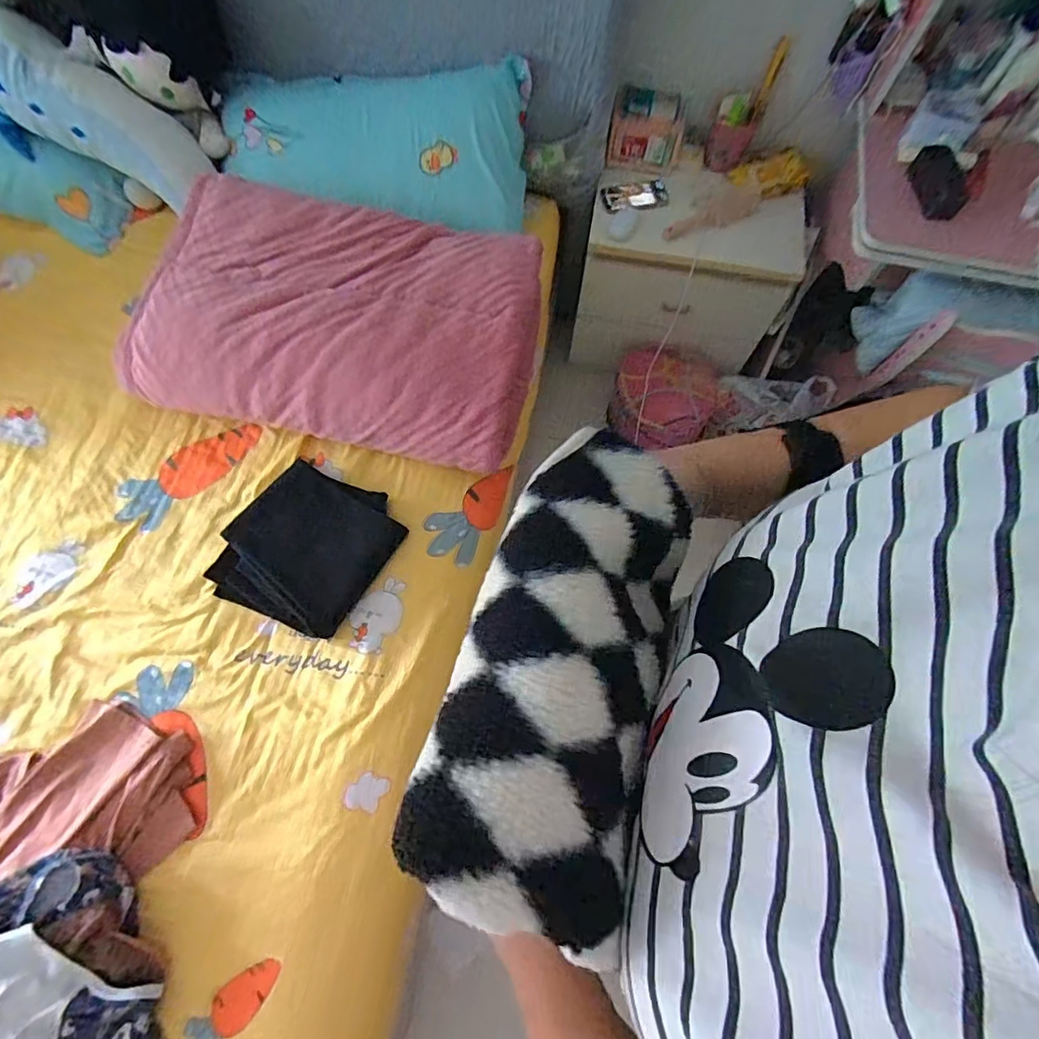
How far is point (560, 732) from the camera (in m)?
0.25
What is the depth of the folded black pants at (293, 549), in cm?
95.1
